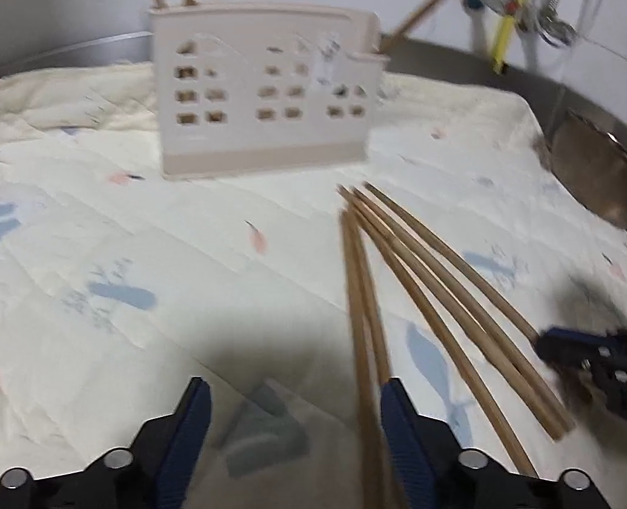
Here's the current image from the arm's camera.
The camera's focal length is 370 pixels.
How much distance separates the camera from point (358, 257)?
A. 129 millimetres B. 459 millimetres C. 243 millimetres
C. 243 millimetres

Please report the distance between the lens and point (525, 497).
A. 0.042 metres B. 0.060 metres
B. 0.060 metres

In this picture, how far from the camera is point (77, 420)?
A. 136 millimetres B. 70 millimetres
A. 136 millimetres

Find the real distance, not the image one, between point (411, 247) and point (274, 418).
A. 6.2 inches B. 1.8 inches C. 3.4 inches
A. 6.2 inches

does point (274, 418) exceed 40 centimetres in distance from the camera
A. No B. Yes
A. No

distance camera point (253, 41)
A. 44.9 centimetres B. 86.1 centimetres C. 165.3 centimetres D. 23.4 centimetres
D. 23.4 centimetres

